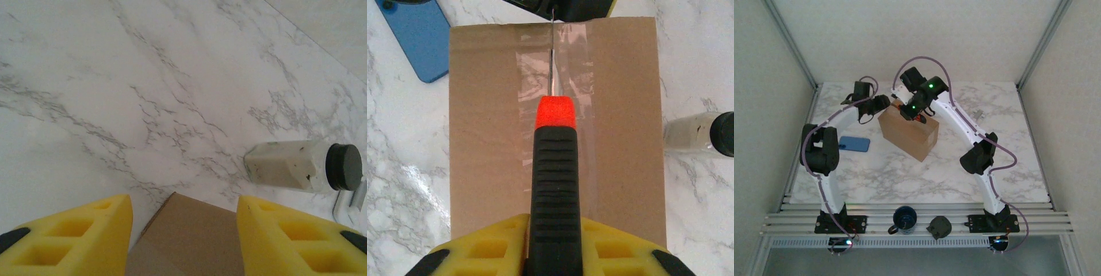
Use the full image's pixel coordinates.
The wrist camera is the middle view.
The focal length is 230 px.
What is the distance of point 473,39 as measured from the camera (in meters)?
0.142

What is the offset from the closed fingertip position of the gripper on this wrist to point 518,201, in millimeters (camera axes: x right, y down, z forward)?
(-20, 2, 45)

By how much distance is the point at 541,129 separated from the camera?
6.8 cm

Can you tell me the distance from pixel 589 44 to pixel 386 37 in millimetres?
310

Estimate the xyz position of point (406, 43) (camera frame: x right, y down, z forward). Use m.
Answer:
(-0.194, -0.130, 0.302)

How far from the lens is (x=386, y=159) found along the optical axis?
30.1cm

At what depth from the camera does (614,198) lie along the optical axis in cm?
13.8

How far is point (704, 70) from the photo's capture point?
1.022 ft

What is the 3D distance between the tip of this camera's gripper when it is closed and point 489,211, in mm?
59

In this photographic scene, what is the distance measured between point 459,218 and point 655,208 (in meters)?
0.121

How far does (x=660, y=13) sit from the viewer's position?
31.4cm

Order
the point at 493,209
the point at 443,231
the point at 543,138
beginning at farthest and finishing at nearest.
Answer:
the point at 443,231 > the point at 493,209 > the point at 543,138

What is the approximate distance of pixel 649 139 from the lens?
0.141 m

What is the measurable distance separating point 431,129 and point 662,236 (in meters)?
0.292

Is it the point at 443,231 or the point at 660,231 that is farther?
the point at 443,231

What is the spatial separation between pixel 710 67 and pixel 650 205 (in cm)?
27.6

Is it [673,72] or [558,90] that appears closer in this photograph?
[558,90]

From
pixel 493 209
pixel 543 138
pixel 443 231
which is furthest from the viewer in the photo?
pixel 443 231

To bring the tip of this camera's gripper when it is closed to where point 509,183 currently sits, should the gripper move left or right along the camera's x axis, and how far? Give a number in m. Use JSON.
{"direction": "left", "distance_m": 0.026}

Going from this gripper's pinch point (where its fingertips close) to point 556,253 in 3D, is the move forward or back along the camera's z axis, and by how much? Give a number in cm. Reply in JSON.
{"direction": "back", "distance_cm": 3.7}

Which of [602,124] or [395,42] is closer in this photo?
[602,124]

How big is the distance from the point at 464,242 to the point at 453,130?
9.0cm

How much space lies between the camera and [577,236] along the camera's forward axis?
0.194 feet

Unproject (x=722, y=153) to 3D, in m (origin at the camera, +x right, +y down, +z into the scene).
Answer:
(0.163, 0.013, 0.212)

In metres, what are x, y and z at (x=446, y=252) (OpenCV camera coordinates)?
(-0.029, 0.031, 0.062)

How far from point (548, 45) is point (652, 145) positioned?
9.0 cm

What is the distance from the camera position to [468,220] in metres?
0.138
